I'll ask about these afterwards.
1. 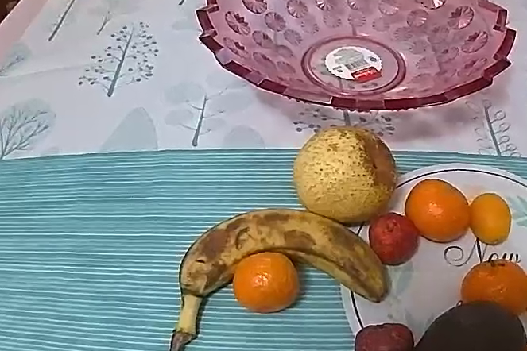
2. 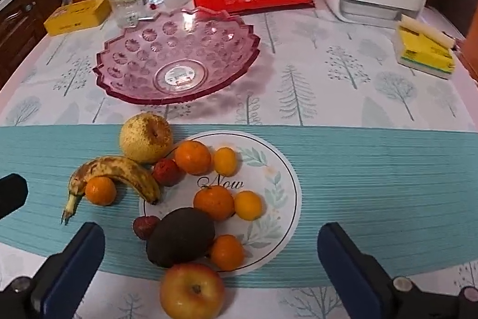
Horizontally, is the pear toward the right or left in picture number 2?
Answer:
Left.
